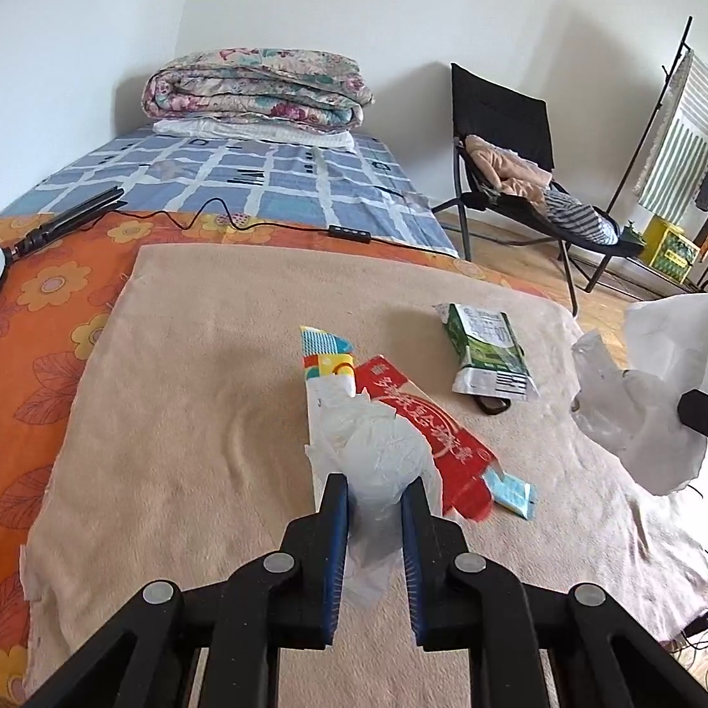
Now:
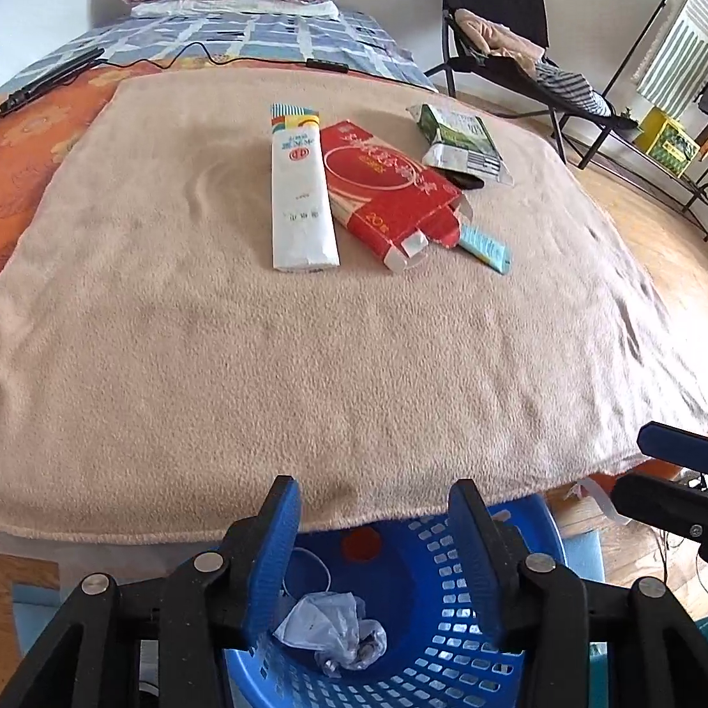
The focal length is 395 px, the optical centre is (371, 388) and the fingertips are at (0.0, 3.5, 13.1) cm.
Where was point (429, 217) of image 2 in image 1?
[464, 492]
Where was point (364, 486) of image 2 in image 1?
out of view
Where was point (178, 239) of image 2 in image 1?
[223, 514]
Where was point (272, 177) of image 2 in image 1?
[310, 445]
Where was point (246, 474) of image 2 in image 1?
out of view
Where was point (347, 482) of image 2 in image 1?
out of view
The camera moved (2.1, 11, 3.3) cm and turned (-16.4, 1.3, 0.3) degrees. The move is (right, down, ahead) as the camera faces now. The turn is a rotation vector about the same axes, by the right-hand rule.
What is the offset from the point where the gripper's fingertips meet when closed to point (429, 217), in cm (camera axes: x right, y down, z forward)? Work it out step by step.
Same point in image 1: (464, 492)
Lens distortion: too large to triangulate
Depth by eye ≈ 24.8 cm
Right of the camera ≈ 3.9 cm
Down from the camera ≈ -11.6 cm
Offset = (right, down, depth) − fingertips = (3.9, -11.6, 24.8) − (0.0, 3.5, 13.1) = (3.9, -15.1, 11.7) cm
Would the fingertips close on that exact spot? no
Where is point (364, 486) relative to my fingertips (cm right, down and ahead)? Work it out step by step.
Same point in image 1: out of view, so can't triangulate
Depth by eye ≈ 18.0 cm
Right of the camera = (x − centre x) × depth ÷ focal length = (364 − 371) × 18.0 ÷ 395 = -0.3 cm
Down from the camera = (y − centre y) × depth ÷ focal length = (486 − 388) × 18.0 ÷ 395 = 4.5 cm
Offset = (right, down, depth) − fingertips = (-0.3, 4.5, 18.0) − (0.0, 3.5, 13.1) = (-0.3, 1.0, 4.9) cm
Would the fingertips close on that exact spot? no
